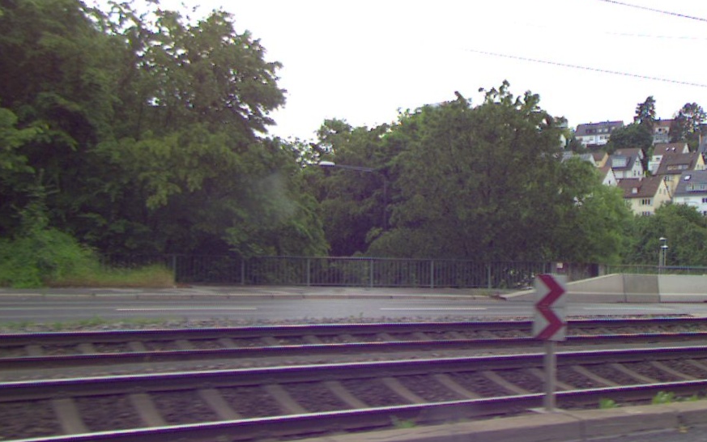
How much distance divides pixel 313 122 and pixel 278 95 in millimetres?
31887

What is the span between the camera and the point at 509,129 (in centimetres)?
2918

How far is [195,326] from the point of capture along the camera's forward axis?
11769 millimetres

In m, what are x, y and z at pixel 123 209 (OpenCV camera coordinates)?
(-8.45, -0.39, 29.91)

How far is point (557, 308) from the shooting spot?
244 inches

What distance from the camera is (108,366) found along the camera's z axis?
7.96 m

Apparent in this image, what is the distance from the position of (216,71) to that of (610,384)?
75.3ft

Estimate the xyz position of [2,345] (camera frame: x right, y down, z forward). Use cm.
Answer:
(-449, 153, 1037)

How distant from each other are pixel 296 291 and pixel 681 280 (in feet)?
44.7

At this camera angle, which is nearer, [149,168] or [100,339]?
[100,339]

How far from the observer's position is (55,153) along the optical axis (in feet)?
86.4

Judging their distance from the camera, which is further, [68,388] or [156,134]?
[156,134]

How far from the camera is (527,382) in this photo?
342 inches

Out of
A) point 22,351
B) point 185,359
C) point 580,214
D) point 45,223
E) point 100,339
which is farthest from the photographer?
point 580,214

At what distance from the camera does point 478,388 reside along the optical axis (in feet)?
26.7

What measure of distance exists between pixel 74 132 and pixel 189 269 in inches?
233

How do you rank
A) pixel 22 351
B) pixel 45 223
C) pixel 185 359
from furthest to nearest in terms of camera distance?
1. pixel 45 223
2. pixel 22 351
3. pixel 185 359

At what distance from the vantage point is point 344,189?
4054 centimetres

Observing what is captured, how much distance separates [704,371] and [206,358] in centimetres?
542

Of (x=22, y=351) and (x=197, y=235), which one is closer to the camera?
(x=22, y=351)

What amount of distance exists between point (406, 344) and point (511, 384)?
2.03 meters

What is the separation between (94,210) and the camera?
25423 mm

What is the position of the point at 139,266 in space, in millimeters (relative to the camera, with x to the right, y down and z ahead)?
(-6160, 1294, 23376)
